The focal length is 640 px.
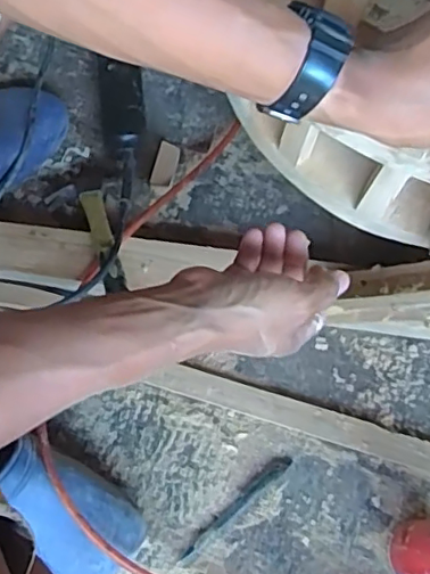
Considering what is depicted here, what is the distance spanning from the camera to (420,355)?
687 millimetres

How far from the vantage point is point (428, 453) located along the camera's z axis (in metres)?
0.643

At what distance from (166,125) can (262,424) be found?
359 mm

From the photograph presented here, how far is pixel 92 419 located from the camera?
2.077ft

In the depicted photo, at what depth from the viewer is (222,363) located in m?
0.666

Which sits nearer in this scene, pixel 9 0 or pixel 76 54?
pixel 9 0

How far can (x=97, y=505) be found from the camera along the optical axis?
55.3 cm

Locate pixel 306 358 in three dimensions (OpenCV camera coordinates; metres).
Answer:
(0.092, 0.074, 0.678)

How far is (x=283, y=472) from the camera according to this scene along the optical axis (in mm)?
630

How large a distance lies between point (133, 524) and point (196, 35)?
1.385 ft

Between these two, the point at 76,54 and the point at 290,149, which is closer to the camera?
the point at 290,149

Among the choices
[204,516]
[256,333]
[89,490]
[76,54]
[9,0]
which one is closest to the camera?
[9,0]

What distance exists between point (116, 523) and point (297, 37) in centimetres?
42.2

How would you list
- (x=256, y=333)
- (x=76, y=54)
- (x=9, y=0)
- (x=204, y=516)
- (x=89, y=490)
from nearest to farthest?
(x=9, y=0) < (x=256, y=333) < (x=89, y=490) < (x=204, y=516) < (x=76, y=54)

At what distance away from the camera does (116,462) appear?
622mm

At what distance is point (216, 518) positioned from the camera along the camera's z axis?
2.013 ft

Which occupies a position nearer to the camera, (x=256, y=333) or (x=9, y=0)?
(x=9, y=0)

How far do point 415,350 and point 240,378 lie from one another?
0.185 meters

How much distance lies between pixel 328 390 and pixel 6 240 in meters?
0.365

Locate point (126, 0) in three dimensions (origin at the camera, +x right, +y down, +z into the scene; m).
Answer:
(-0.042, -0.133, 0.297)

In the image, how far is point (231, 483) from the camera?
627mm

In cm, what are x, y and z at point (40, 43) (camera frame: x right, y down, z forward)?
(-21.5, -29.6, 76.6)

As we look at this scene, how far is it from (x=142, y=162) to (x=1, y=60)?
221mm
